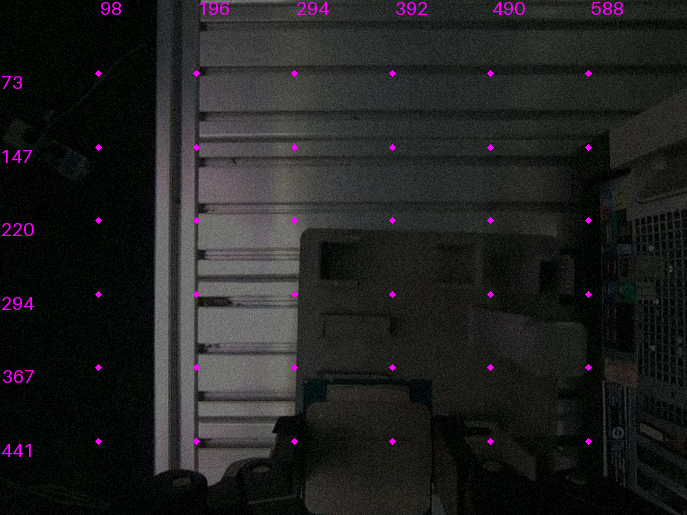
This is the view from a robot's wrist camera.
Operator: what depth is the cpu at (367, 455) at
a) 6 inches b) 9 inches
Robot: a
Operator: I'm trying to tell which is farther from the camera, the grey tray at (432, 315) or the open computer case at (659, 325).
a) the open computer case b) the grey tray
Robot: b
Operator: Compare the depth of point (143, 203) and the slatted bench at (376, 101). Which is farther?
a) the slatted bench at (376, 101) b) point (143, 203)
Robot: b
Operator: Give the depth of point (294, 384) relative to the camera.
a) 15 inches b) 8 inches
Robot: a
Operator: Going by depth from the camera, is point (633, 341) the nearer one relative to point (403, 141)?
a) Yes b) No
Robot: a
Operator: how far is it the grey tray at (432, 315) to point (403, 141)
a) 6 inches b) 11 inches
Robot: a
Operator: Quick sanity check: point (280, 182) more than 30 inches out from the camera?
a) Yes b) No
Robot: b
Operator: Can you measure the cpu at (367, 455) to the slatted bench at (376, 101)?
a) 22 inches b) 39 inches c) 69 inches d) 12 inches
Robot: d
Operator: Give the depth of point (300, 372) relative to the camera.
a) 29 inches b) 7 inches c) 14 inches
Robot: c
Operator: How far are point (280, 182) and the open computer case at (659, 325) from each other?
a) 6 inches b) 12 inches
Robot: b
